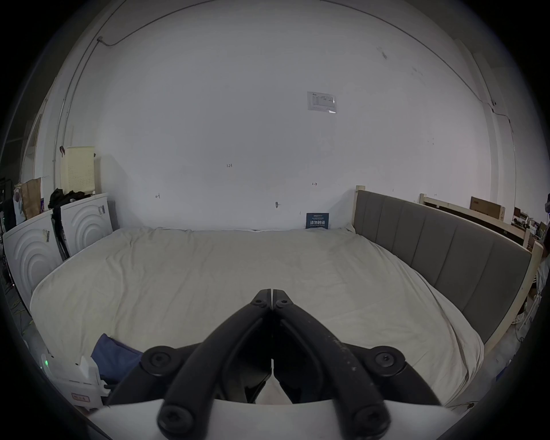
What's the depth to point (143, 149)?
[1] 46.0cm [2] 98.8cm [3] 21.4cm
2
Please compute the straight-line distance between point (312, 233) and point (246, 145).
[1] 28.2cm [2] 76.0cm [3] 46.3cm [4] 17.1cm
2
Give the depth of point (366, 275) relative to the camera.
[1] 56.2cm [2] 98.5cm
1
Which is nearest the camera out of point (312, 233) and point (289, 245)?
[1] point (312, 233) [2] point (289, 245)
2
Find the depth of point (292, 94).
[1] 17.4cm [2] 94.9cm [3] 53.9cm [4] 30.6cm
2
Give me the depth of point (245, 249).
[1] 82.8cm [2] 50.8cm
1
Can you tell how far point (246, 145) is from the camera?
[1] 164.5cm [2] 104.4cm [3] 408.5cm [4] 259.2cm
2
